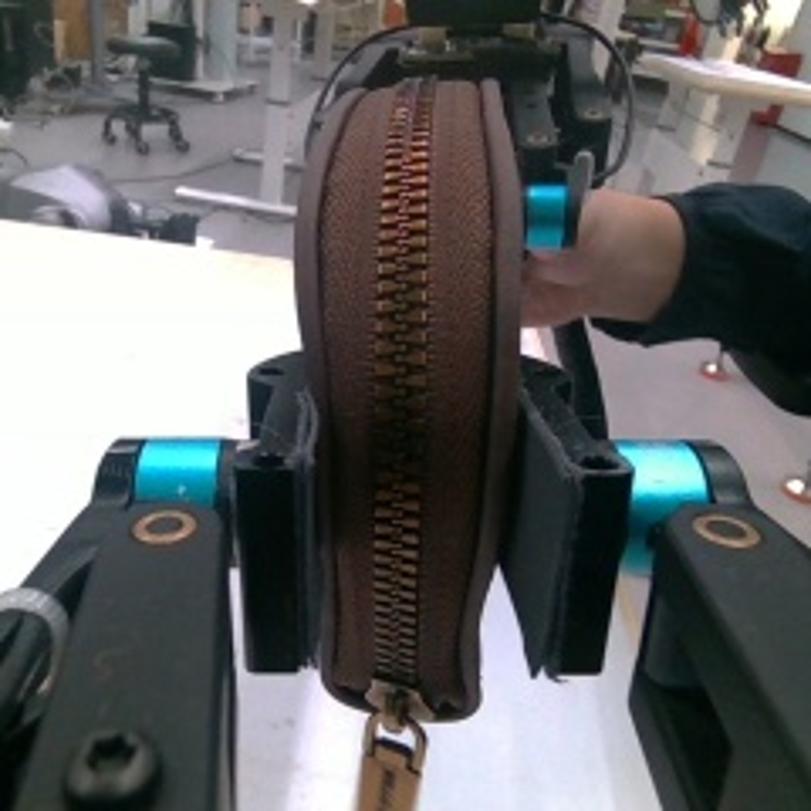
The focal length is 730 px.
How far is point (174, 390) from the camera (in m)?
0.386
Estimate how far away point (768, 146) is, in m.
3.186
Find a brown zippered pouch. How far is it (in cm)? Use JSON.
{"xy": [410, 197], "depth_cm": 8.3}
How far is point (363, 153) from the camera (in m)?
0.086
